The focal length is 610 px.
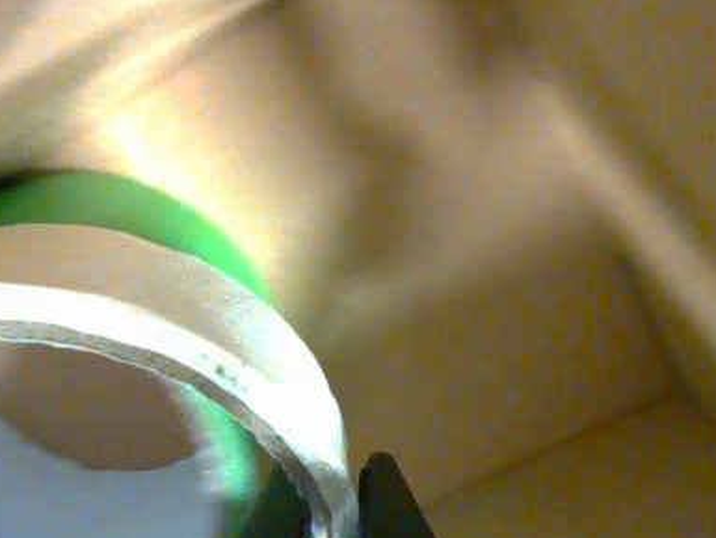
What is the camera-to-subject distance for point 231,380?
7.3 centimetres

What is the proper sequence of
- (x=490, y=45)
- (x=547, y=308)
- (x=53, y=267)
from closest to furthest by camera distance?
(x=53, y=267), (x=490, y=45), (x=547, y=308)

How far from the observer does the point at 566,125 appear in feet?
0.439

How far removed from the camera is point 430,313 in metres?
0.150

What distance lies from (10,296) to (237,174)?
0.076 meters

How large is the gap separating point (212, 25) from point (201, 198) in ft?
0.123

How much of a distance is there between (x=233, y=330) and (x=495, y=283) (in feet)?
0.279

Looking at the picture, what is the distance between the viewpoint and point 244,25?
0.127 meters

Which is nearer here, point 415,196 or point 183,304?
point 183,304

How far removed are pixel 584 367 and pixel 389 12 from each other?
98mm

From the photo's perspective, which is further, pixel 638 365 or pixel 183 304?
pixel 638 365

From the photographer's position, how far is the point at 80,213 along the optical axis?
13.2 cm

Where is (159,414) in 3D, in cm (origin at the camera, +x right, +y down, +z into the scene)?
(-5.2, 3.8, 15.6)

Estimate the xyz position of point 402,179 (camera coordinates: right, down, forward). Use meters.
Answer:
(0.010, -0.020, 0.138)

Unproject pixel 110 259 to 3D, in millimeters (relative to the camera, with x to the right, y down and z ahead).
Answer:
(-32, -1, 78)

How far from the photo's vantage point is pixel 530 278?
0.147m

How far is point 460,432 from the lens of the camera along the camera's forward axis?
16.1 cm

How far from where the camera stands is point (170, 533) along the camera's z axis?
0.473 feet

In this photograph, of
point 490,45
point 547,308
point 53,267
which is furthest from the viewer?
point 547,308

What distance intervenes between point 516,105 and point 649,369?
77mm

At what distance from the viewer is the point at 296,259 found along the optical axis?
14.4 centimetres

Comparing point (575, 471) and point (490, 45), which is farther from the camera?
point (575, 471)

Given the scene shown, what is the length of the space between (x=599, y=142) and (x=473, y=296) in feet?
0.148
